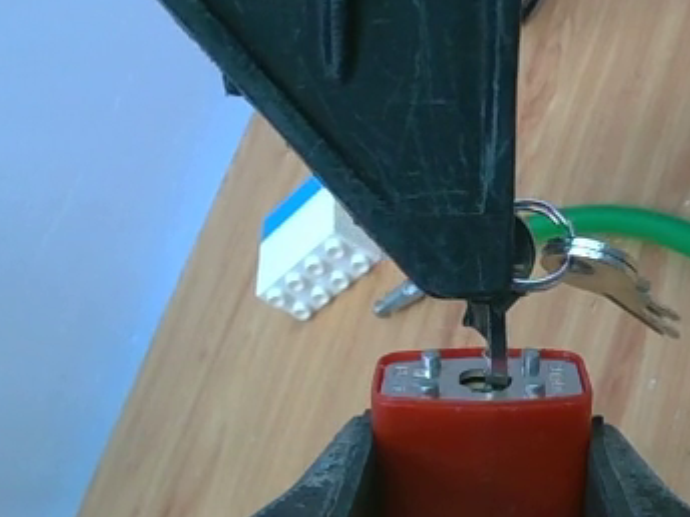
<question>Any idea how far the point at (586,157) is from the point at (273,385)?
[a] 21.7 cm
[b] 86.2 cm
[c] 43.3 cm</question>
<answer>a</answer>
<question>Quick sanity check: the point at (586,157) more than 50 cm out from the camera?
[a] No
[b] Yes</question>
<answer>a</answer>
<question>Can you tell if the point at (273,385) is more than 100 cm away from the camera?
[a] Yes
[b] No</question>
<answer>b</answer>
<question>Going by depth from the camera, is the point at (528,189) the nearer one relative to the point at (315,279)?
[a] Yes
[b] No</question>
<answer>a</answer>
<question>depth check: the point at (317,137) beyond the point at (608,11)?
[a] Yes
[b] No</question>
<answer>b</answer>
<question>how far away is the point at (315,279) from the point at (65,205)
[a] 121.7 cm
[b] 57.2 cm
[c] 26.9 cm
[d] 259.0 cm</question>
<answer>c</answer>
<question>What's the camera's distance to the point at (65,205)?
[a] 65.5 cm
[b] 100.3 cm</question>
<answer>a</answer>
